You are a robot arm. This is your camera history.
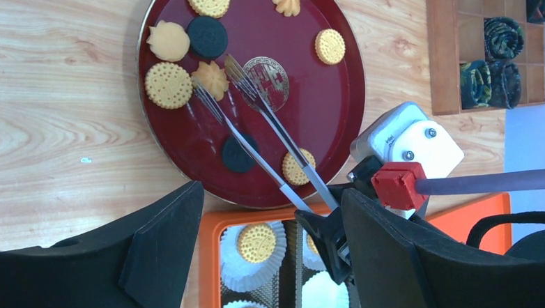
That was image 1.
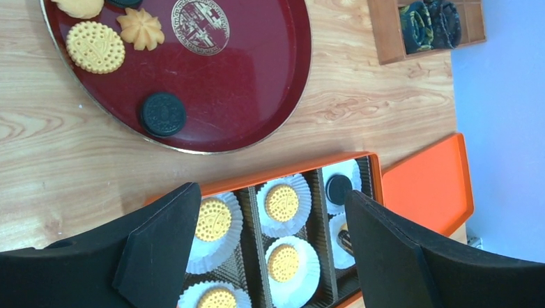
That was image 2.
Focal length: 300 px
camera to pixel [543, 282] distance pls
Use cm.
approx. 4.3 cm

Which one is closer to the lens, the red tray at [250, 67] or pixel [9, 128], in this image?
pixel [9, 128]

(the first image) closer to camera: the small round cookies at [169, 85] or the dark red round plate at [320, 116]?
the small round cookies

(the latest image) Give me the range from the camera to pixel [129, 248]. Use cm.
approx. 7.8 cm

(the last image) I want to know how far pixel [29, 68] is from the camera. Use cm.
approx. 26.3 cm

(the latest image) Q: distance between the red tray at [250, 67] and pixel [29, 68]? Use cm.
approx. 22.6 cm

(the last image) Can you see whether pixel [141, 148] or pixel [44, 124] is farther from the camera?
pixel [141, 148]

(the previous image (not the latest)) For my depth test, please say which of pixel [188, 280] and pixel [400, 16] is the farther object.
pixel [400, 16]

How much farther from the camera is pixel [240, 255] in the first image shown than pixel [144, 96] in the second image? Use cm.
4.7 cm

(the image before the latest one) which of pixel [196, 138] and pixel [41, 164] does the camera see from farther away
pixel [196, 138]

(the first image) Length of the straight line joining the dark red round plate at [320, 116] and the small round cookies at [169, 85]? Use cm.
approx. 20.7 cm

